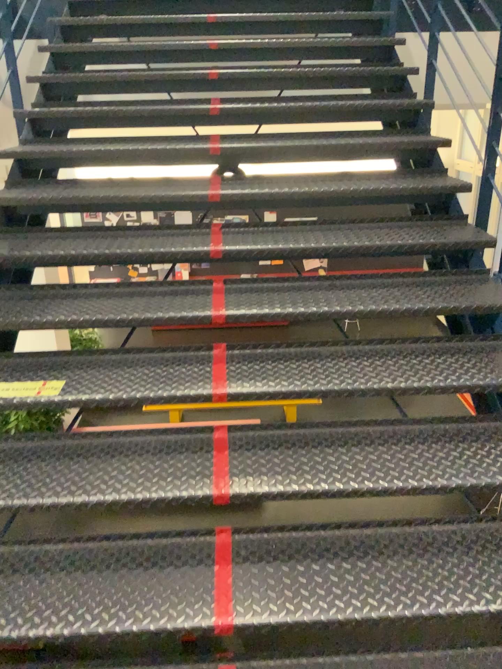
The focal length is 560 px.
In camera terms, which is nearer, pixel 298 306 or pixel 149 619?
pixel 149 619

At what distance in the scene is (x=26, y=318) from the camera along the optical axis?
86.8 inches

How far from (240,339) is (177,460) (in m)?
0.56

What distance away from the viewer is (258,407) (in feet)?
6.14

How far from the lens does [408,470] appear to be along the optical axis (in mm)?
1708

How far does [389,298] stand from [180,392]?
0.89m

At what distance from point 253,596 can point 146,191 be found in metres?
1.81

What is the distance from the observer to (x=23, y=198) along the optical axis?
8.14ft

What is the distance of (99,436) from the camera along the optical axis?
1881 mm

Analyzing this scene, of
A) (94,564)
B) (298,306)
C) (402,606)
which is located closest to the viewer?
(402,606)

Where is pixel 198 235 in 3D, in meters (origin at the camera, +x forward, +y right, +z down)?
(2.39, -0.22, -0.40)

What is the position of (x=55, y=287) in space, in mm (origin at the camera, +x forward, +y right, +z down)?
(2242, -785, -160)

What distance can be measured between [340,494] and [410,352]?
0.64 metres

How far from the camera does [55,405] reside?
1.86 m

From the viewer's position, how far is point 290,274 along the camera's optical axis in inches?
90.7

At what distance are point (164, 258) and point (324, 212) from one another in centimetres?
77

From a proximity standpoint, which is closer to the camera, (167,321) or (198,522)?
(198,522)

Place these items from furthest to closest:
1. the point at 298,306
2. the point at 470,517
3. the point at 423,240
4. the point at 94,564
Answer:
the point at 423,240, the point at 298,306, the point at 470,517, the point at 94,564

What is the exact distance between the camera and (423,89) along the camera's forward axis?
3088 millimetres

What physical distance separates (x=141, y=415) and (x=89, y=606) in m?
0.60

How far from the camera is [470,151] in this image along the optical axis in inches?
102

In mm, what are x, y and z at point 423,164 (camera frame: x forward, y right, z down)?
(2746, 856, -802)

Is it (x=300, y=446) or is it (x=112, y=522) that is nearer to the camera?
(x=112, y=522)
